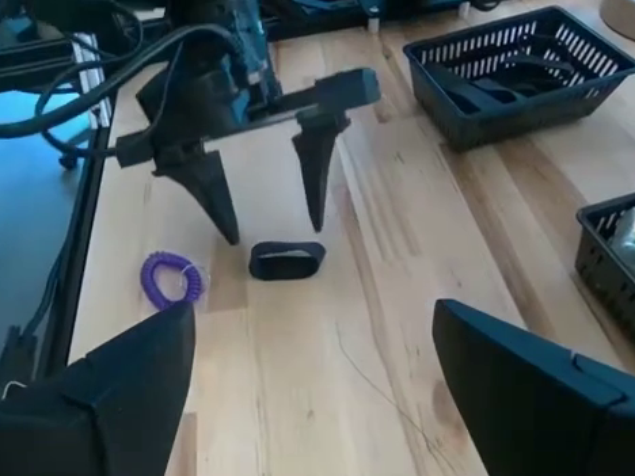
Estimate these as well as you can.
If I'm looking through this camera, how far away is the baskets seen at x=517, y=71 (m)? around 0.432m
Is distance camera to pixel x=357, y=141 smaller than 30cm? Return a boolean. false
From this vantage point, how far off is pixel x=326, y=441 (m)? around 0.263m
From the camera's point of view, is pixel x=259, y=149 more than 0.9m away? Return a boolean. false
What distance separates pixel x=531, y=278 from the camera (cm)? around 32.1cm
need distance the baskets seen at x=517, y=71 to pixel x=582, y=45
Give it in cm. around 5.3cm
